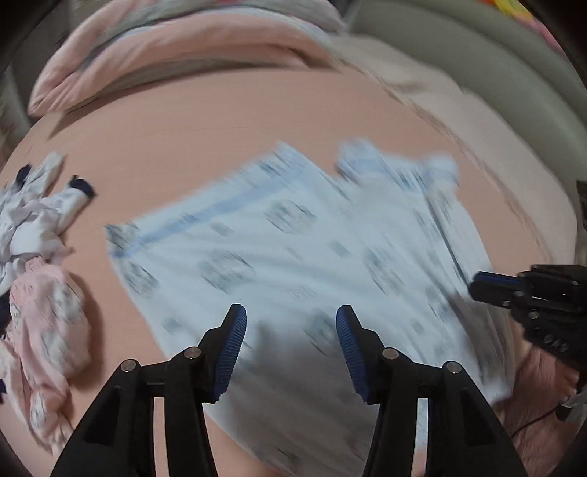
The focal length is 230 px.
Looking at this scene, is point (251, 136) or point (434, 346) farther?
point (251, 136)

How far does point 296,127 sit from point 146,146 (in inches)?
6.21

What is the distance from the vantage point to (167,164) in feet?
0.56

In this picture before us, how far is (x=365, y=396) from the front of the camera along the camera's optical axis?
0.06m

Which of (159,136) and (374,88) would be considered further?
(374,88)

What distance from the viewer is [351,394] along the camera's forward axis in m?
0.11

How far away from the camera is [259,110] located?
22.0cm

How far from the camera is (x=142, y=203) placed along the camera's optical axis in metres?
0.15

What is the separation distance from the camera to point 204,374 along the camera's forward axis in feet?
0.21

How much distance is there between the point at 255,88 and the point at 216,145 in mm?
142

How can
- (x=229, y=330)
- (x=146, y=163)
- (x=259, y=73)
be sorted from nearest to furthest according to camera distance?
(x=229, y=330) → (x=146, y=163) → (x=259, y=73)

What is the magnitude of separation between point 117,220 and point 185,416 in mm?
161

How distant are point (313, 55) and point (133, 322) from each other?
0.57 meters

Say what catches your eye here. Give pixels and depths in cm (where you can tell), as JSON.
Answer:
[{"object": "rolled pink duvet", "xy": [176, 48]}, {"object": "pink garment", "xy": [44, 330]}, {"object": "light blue printed garment", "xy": [293, 250]}, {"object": "pink bed sheet", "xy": [219, 121], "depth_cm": 20.5}]

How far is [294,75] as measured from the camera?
0.939 feet

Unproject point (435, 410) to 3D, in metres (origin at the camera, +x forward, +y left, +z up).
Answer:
(0.048, -0.048, -0.054)

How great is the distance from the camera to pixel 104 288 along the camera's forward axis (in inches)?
4.57

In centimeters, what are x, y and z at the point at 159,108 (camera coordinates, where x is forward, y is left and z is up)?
(22.0, 17.3, 18.4)
